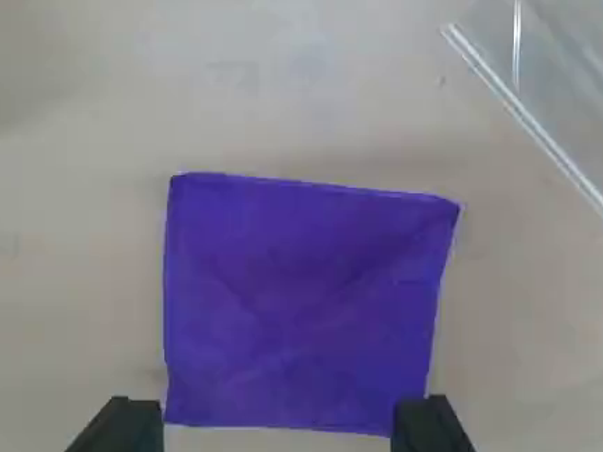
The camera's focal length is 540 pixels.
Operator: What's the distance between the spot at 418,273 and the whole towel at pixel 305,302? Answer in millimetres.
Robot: It's about 122 millimetres.
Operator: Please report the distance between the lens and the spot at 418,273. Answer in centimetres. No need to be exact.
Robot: The depth is 56 centimetres.
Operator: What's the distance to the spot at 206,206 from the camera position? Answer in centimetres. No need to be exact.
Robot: I'd estimate 54 centimetres.
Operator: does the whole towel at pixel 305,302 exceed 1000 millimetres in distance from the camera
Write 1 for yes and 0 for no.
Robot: 0
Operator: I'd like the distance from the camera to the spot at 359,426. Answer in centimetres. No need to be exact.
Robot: I'd say 61 centimetres.
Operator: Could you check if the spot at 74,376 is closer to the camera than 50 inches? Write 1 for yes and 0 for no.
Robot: 1
